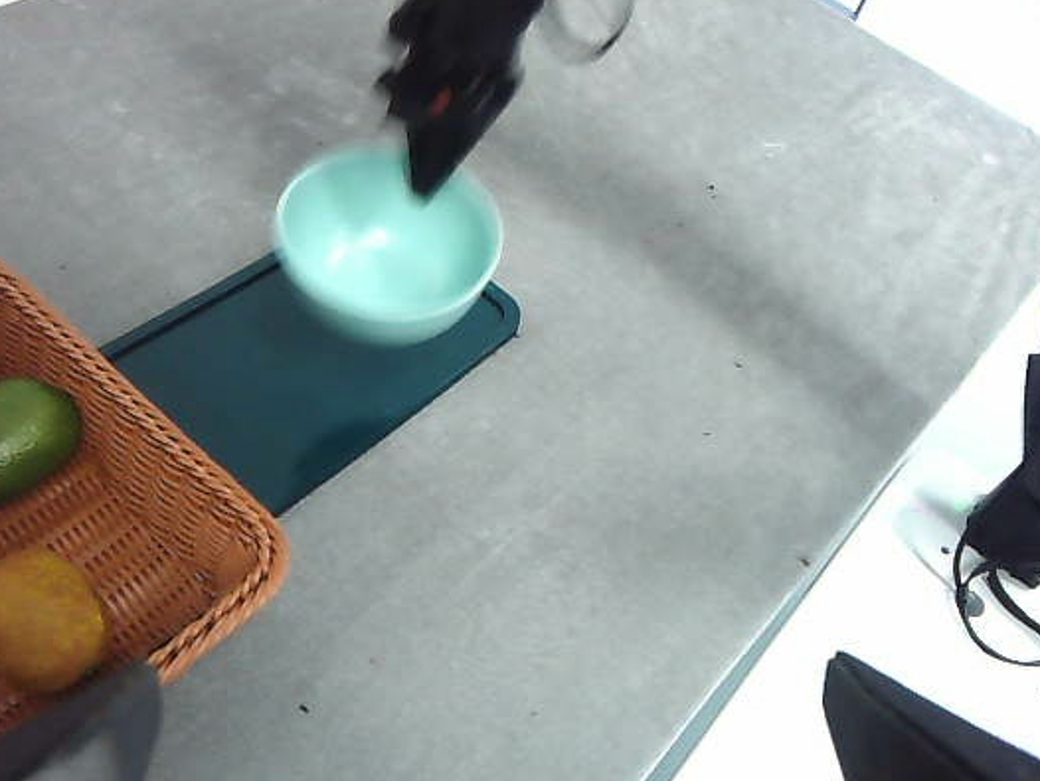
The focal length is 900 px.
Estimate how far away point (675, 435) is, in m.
0.612
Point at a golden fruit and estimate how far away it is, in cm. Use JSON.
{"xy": [42, 619], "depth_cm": 41.6}
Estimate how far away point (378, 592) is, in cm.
51.2
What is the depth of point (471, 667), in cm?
49.6
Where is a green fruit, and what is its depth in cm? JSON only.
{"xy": [0, 439], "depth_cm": 46.1}
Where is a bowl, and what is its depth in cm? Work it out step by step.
Pixel: (384, 248)
Edge pixels: (283, 191), (481, 290)
Size in pixels = sqrt((481 - 283)^2 + (290 - 191)^2) = 221 px
Real size: about 13.5 cm
Distance = focal length * real size / size in pixels = 900 * 13.5 / 221 = 55.0 cm
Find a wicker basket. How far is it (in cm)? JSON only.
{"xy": [147, 522], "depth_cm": 49.9}
